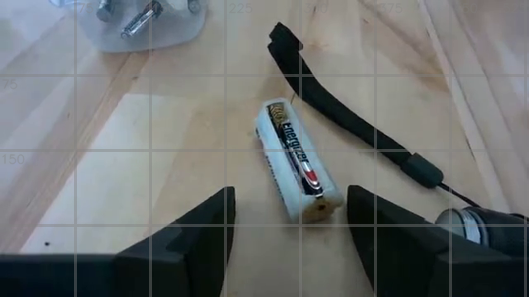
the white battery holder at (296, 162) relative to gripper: Right 0.002 m, up 0.015 m, forward 0.003 m
